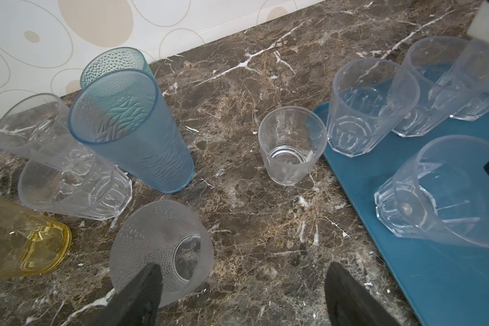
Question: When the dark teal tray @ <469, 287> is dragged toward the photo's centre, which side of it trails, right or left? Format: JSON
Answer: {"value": "right"}

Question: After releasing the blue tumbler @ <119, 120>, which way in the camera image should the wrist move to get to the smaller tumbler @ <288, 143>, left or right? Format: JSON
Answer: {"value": "right"}

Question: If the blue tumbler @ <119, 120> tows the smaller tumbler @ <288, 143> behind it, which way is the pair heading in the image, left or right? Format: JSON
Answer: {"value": "left"}

